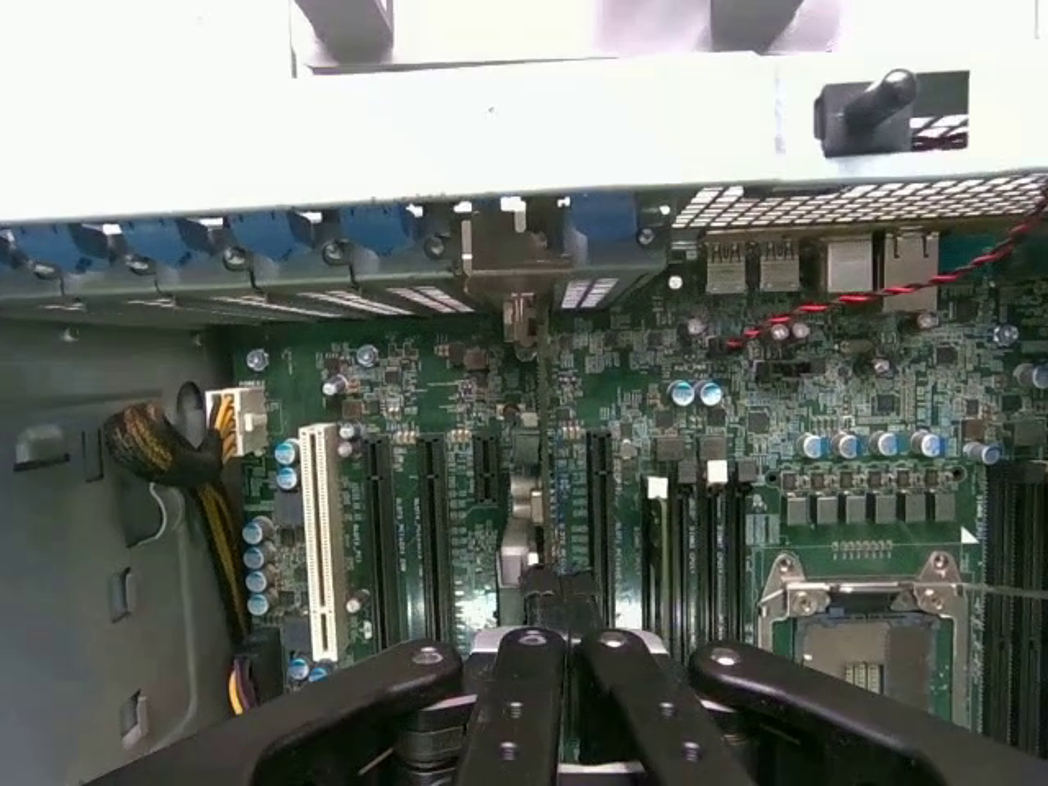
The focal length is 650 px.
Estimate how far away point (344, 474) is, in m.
0.239
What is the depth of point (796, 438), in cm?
23.2
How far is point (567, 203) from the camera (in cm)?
12.5
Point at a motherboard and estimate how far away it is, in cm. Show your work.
Pixel: (780, 490)
Edge pixels: (243, 477), (1029, 486)
Span in pixels = √((1029 - 243)² + (486 - 477)²) = 786 px
Physical span ≈ 28.6 cm
Distance from the camera = focal length · physical span / span in pixels = 650 · 28.6 / 786 = 23.7 cm
